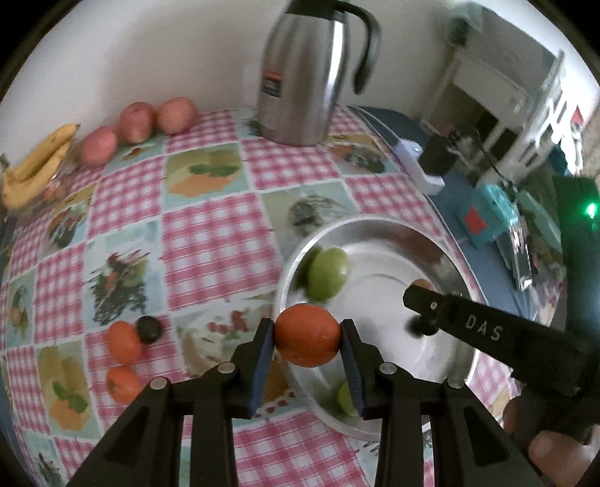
Input: In the actual world, the steel bowl at (394,259) is how far from the steel kettle at (304,71)? A rough figure will do. Tell me briefly.
Output: 273 mm
Input: In the actual world, the point at (273,360) is how far from the point at (297,462)? A rough figure will do. Tell me briefly.
Output: 105 mm
Input: In the actual world, the point at (429,350) is how far from the point at (151,203)? A rough figure will do. Tell me briefly.
Output: 382 mm
Input: In the actual world, the point at (251,446) is how far from the point at (317,107)? A rough figure will do. Tell me briefly.
Output: 418 mm
Input: What's the z-distance of the steel kettle at (304,71) from the camera? A rough figure will do. Tell me briefly.
Output: 226 mm or so.
Input: Tell me the distance between the camera and the steel bowl at (394,259). A rough figure will do. Tell me briefly.
Output: 263 mm, roughly.
Input: How far is the point at (429,350) from where the picture was taken? A rough figure will do. Answer in a sentence.
Output: Its depth is about 221 mm.
